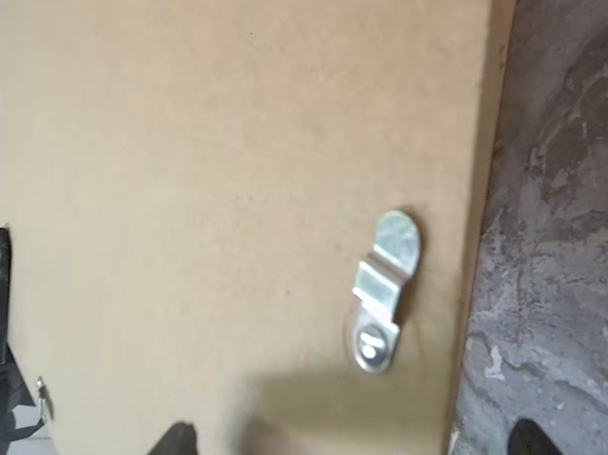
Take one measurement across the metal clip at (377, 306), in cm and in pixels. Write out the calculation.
True size ≈ 2.4 cm
Edges: (361, 368), (402, 212)
Size in pixels = √((402 - 361)² + (368 - 212)²) = 161 px
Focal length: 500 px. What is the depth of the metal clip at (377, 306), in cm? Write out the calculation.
Depth = focal length × true size / size in pixels = 500 × 2.4 / 161 = 7.5 cm
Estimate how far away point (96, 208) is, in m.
0.15
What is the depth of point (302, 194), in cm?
8.4
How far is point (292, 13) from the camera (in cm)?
8.3
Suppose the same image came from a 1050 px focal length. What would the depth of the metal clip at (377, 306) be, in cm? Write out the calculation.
Depth = focal length × true size / size in pixels = 1050 × 2.4 / 161 = 15.7 cm
